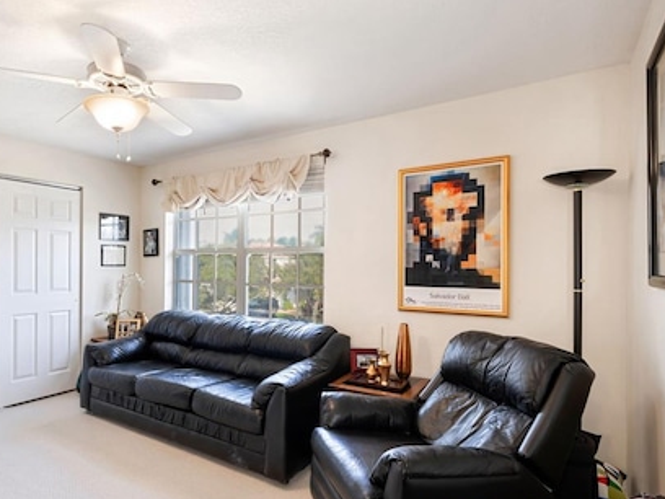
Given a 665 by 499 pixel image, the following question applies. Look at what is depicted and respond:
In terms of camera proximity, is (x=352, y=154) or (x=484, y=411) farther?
(x=352, y=154)

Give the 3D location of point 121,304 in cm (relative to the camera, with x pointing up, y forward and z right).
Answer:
(-63, 446, -242)

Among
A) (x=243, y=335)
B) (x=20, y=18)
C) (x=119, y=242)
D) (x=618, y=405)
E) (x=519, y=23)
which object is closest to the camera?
(x=20, y=18)

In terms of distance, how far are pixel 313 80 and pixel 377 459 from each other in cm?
218

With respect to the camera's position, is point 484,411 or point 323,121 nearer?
point 484,411

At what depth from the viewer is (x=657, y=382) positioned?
197 cm

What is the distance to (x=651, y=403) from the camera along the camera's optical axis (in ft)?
6.79

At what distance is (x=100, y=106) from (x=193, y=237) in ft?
8.39

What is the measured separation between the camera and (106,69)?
75.0 inches

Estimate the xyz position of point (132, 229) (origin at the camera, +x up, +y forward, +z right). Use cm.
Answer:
(23, 462, -235)

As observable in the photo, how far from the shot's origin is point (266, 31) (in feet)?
6.90

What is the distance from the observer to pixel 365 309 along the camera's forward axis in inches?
135

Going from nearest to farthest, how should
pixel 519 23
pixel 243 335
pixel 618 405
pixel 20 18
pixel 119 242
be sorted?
pixel 20 18 → pixel 519 23 → pixel 618 405 → pixel 243 335 → pixel 119 242

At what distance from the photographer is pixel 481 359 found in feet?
7.74

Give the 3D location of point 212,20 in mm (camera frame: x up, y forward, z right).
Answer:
(1075, 1968, -580)

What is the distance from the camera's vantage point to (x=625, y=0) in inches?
83.3

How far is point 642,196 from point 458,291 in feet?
3.75

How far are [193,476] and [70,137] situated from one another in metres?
3.07

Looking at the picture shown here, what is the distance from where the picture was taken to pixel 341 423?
2.28 meters

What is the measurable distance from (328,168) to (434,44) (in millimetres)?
1425

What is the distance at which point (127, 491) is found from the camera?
7.33ft

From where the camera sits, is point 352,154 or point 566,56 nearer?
point 566,56

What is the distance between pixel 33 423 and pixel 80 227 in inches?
77.2
